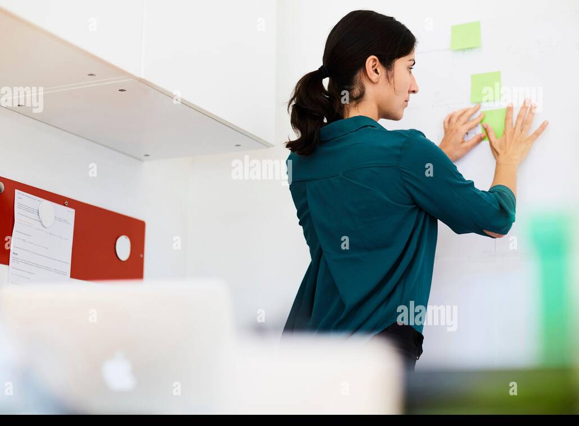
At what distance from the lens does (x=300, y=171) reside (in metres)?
1.71

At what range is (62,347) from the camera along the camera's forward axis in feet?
2.15

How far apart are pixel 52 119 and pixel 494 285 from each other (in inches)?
47.1

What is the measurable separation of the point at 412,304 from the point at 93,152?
40.6 inches

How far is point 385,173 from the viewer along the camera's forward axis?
1.54 m

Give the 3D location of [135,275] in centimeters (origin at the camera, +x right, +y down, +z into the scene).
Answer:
(-46, 18, 223)

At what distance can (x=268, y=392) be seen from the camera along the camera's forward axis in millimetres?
640

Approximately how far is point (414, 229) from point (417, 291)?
128 mm

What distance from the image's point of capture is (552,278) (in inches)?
73.6

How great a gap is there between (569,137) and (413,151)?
0.58 metres

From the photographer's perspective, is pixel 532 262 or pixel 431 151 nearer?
pixel 431 151

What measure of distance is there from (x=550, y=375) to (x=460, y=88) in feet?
2.52

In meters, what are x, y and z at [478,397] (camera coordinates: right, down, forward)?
(0.26, 0.26, 1.08)

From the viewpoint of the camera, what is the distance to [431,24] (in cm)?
215

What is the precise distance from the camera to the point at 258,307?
2.27 metres

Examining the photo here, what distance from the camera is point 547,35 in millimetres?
1978

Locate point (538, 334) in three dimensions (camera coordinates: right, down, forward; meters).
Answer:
(0.60, 0.29, 1.86)

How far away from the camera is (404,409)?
694 mm
